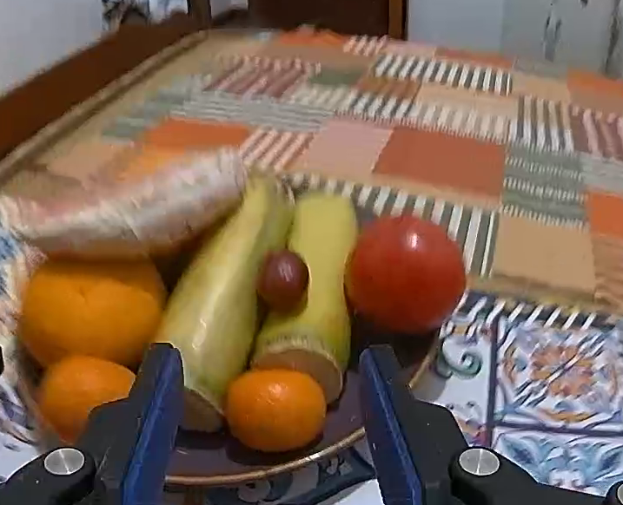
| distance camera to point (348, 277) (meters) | 0.214 |
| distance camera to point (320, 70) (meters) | 1.051 |
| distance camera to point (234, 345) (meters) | 0.191 |
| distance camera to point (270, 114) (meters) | 0.893 |
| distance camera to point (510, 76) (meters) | 1.036 |
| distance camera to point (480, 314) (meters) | 0.259 |
